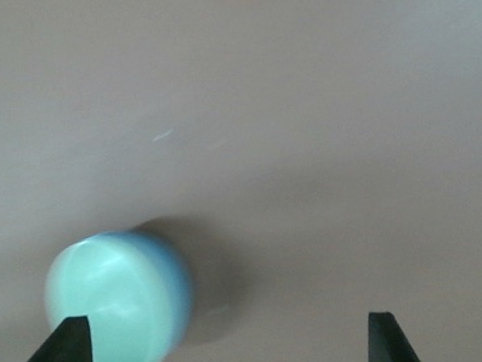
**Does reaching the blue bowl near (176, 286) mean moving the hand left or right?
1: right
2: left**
2

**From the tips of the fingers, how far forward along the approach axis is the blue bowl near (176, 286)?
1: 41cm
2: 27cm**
2

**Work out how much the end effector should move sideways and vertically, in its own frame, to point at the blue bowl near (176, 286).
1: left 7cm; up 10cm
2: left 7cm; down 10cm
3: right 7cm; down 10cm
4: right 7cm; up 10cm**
2

